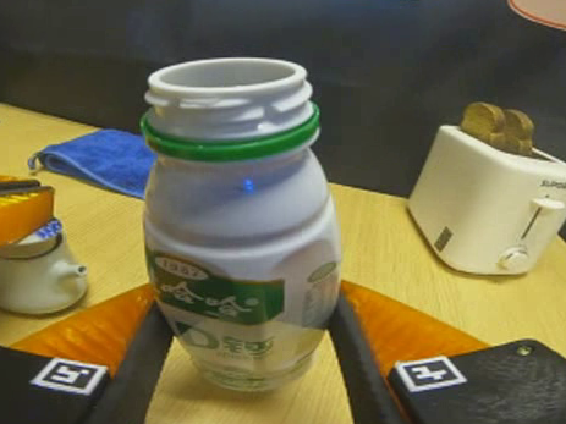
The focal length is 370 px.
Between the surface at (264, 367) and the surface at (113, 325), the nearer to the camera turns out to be the surface at (113, 325).
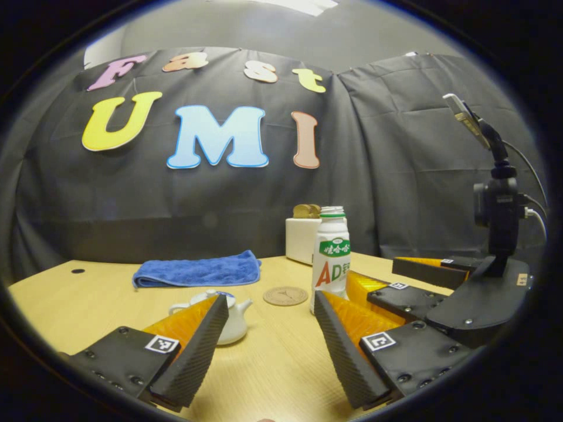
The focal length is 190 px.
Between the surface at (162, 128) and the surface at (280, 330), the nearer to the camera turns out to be the surface at (280, 330).
